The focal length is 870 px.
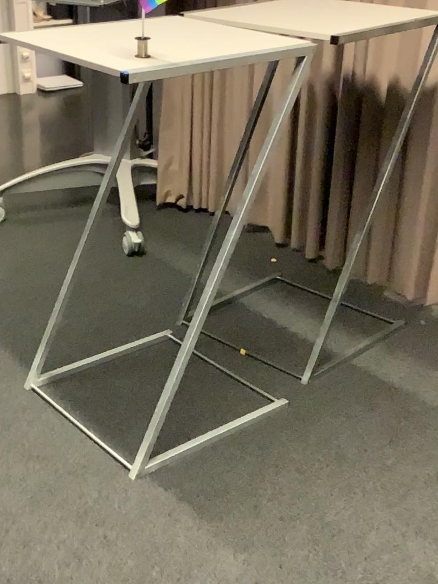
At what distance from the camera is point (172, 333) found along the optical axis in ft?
9.39

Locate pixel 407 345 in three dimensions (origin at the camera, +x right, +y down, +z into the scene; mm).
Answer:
(662, 188, 3087)

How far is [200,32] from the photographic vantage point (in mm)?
2380

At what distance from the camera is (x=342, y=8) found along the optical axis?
277cm

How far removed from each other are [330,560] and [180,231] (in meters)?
2.22

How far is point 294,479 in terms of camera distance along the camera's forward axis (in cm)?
238

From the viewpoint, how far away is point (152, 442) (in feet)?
8.12

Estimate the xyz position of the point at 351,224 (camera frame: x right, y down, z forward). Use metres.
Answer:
(0.43, -0.22, 2.84)

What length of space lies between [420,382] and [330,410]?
1.21 ft

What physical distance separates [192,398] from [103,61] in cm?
112

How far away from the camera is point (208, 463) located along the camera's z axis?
2422 mm

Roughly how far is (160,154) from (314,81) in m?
1.09

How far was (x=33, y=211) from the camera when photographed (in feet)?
13.7

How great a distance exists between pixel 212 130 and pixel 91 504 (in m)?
2.18

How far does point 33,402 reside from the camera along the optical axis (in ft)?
8.73

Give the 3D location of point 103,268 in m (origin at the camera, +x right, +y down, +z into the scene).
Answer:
(-0.48, -0.10, 3.58)

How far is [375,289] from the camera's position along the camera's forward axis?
3395 millimetres
